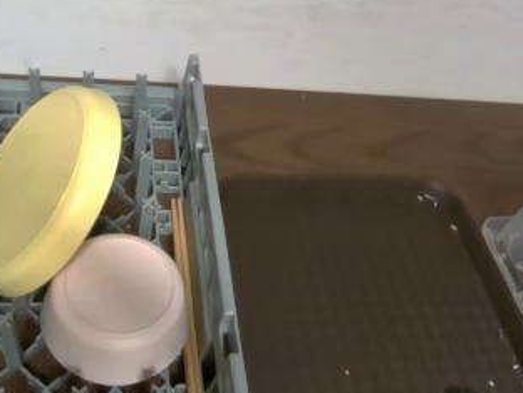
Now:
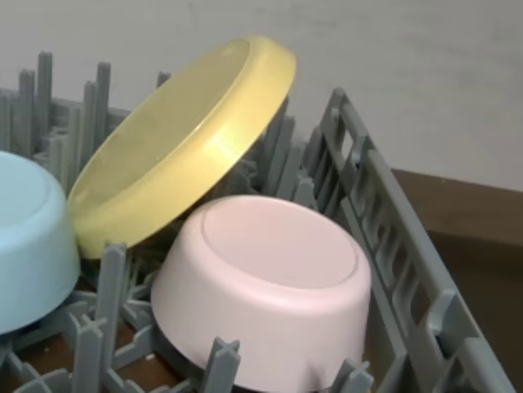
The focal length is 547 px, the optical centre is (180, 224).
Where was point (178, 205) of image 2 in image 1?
[44, 278]
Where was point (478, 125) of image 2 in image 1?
[330, 47]
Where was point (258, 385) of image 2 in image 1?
[111, 383]
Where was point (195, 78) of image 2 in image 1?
[50, 132]
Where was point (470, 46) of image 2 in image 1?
out of view
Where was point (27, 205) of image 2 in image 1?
out of view
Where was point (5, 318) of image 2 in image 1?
out of view
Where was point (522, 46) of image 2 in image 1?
out of view
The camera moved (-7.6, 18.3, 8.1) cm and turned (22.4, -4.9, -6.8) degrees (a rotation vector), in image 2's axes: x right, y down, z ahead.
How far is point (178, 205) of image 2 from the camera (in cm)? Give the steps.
Same point in image 1: (44, 278)
Lens distortion: small
Corrected for the turn = (44, 278) rotated by (-22.4, 4.9, 6.8) degrees = (61, 495)
Disparity in y = 495 − 205 = 290 px
Pixels from centre = 495 − 224 = 271 px
Depth = (focal length × move down − pixels from centre × move ahead) / disparity = (547 × 18.3 − 271 × 8.1) / 290 = (10010.1 − 2195.1) / 290 = 7815 / 290 = 26.9 cm
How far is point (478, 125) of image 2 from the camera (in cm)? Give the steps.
Same point in image 1: (330, 47)
Lens distortion: small
Corrected for the turn = (330, 47) rotated by (-22.4, 4.9, 6.8) degrees = (382, 286)
Disparity in y = 286 − 125 = 161 px
Pixels from centre = 286 − 224 = 62 px
Depth = (focal length × move down − pixels from centre × move ahead) / disparity = (547 × 18.3 − 62 × 8.1) / 161 = (10010.1 − 502.2) / 161 = 9507.9 / 161 = 59.1 cm
